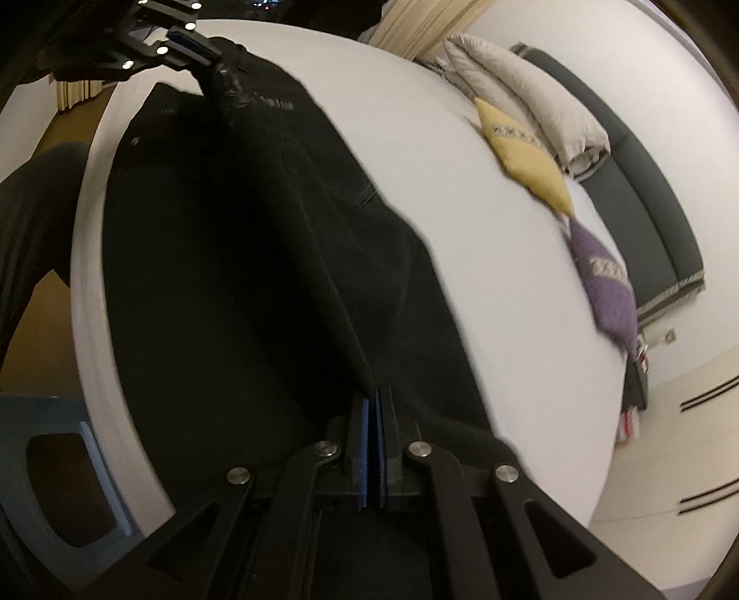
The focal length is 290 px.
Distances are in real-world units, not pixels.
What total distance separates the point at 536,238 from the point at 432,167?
33.9 centimetres

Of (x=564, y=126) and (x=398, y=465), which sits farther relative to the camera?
(x=564, y=126)

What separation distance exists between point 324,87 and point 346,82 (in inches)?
4.03

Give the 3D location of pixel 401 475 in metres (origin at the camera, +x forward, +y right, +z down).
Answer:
(0.070, 0.009, 0.043)

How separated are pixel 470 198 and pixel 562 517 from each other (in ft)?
1.712

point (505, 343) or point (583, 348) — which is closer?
point (505, 343)

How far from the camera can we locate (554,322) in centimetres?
46.2

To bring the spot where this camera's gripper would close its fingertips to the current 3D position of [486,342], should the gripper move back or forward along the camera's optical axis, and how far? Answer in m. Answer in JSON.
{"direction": "forward", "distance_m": 0.195}

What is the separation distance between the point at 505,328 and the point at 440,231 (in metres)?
0.163

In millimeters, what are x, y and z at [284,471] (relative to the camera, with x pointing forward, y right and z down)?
(67, -23, 41)

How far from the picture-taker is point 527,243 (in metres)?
0.531

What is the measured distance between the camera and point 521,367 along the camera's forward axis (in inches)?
13.77

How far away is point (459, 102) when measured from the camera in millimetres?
888

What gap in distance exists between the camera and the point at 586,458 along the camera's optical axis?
0.388m

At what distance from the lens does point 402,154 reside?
16.14 inches

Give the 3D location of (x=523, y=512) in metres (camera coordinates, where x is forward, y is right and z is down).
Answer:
(0.051, 0.039, 0.048)

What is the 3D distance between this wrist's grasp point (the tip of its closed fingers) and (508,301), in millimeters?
344

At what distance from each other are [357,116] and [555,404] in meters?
0.593

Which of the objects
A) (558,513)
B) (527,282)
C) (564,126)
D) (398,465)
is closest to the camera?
(558,513)

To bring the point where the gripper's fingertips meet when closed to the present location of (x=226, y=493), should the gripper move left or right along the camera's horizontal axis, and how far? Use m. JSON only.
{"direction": "left", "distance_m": 0.037}

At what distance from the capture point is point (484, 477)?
6.8 cm

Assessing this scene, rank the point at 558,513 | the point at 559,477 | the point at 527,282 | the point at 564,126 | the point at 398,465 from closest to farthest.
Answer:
the point at 558,513 → the point at 398,465 → the point at 559,477 → the point at 527,282 → the point at 564,126

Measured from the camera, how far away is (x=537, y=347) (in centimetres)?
39.3

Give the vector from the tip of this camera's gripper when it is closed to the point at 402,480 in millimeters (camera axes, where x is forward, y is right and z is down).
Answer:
(-61, 8, 7)

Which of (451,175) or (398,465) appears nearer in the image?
(398,465)

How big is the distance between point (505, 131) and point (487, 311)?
721 mm

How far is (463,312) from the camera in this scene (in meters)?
0.321
